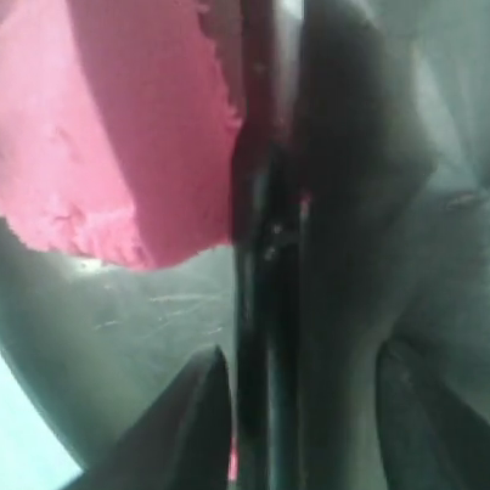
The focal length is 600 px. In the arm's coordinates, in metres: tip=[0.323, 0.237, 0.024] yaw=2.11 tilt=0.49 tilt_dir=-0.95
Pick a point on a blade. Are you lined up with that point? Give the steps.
Blade: pixel (265, 366)
Going straight down, the gripper lands at: (293, 431)
Offset right in the image ≈ -0.004 m
Offset up in the image ≈ 0.016 m
Image right, in the arm's axes = (cos(yaw), sin(yaw)) = (cos(2.11), sin(2.11)) = (-0.513, 0.858)
Image up, in the arm's axes = (-sin(yaw), cos(yaw)) = (-0.858, -0.513)
Move = offset right × image right + offset up × image up = -0.004 × (-0.513, 0.858) + 0.016 × (-0.858, -0.513) = (-0.012, -0.012) m
New position = tip + move = (0.323, 0.237) + (-0.012, -0.012) = (0.311, 0.225) m
Distance to move = √((-0.012)² + (-0.012)²) = 0.017 m
Lined up (within 0.02 m)? 0.017 < 0.02, so yes
